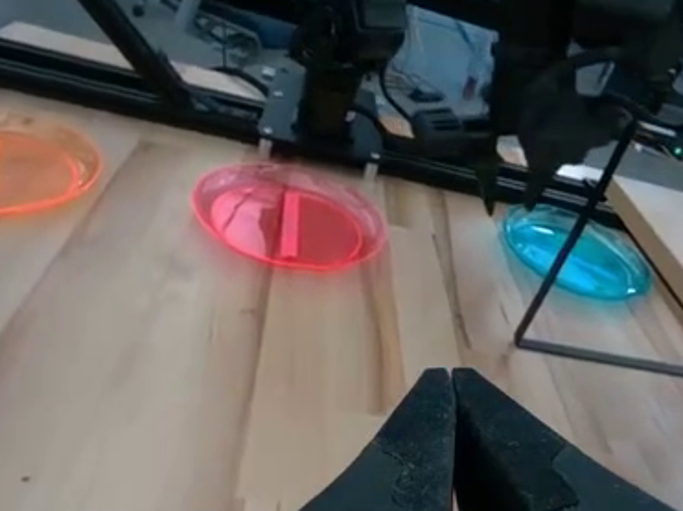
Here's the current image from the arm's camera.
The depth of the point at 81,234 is 43 centimetres.
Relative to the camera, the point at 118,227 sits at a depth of 45 centimetres.
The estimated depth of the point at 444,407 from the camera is 8 centimetres.
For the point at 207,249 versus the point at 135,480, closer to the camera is the point at 135,480.
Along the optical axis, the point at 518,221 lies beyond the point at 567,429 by 22 centimetres.
